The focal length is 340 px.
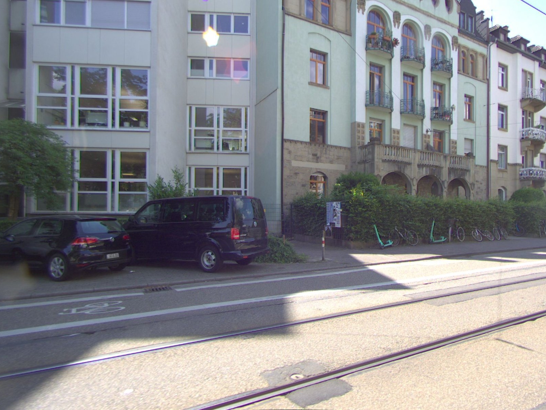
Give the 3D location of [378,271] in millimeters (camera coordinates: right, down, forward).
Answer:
(2684, 1633, 8374)

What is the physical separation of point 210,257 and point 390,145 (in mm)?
14952

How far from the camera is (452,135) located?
987 inches

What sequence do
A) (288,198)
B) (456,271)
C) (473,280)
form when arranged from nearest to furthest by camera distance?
(473,280), (456,271), (288,198)

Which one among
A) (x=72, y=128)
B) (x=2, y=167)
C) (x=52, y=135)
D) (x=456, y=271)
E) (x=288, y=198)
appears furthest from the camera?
(x=288, y=198)

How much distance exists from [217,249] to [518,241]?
14926 mm

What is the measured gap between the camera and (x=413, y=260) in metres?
10.4

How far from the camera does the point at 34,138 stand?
12936 millimetres

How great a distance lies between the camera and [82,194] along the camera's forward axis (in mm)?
16265

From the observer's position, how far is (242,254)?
8672 millimetres

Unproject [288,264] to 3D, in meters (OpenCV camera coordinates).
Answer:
(0.44, 1.63, 9.47)

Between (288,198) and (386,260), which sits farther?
(288,198)

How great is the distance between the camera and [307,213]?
16440mm

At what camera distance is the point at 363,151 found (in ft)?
66.1

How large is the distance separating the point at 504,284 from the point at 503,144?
28.9 m

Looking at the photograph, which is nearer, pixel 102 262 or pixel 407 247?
pixel 102 262

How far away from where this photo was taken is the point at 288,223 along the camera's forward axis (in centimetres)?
1837

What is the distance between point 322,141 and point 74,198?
13.4 m

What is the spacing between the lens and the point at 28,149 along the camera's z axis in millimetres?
13283

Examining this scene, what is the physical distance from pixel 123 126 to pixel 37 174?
443 centimetres

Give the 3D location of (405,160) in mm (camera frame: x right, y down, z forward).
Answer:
(8335, -2655, 20516)

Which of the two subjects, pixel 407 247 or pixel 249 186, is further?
pixel 249 186

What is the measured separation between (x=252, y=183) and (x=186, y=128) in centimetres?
531
